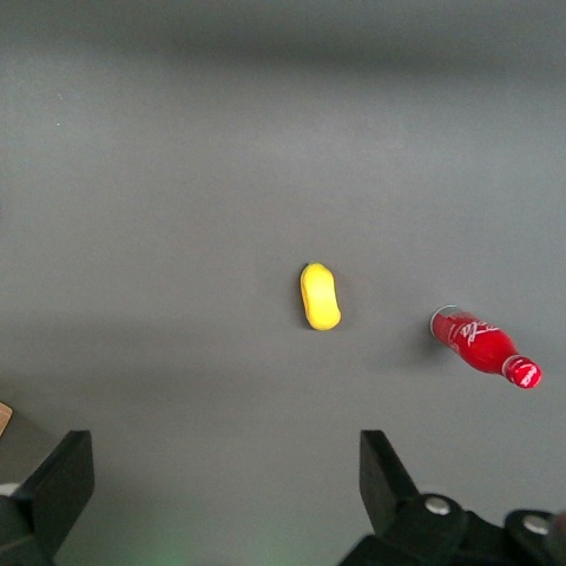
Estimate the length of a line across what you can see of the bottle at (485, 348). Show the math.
Physical size ≈ 5.2 cm
Edges: (475, 368), (497, 328)
Size in pixels = √((497 - 475)² + (368 - 328)²) = 46 px
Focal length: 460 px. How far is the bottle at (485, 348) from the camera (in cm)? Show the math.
Depth = focal length · physical size / size in pixels = 460 · 5.2 / 46 = 52.0 cm
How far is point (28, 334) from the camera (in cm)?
61.8
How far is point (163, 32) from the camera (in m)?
0.549
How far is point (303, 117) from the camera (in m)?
0.566
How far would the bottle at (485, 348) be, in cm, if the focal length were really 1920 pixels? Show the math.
Depth = focal length · physical size / size in pixels = 1920 · 5.2 / 46 = 217.0 cm
